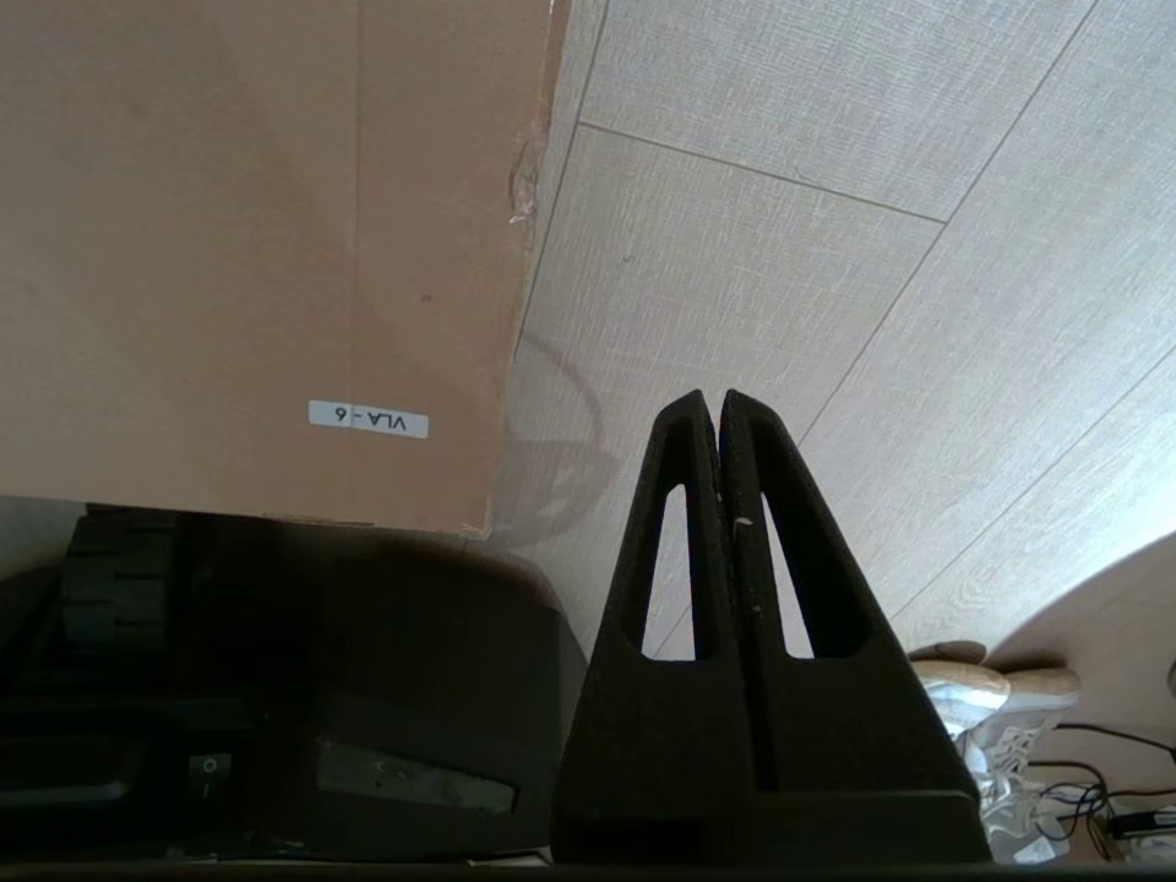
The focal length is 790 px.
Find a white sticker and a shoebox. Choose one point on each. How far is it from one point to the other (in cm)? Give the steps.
White sticker: at (338, 414), depth: about 27.5 cm
Shoebox: at (197, 191), depth: about 22.0 cm
Gap across the image: about 6.3 cm
Depth gap = 27.5 - 22.0 = 5.5 cm
Straight-line distance = sqrt(gap across the image^2 + depth gap^2) = sqrt(6.3^2 + 5.5^2) = 8.4 cm
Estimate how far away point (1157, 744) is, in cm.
106.7
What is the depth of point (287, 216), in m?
0.23
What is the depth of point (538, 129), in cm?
21.7
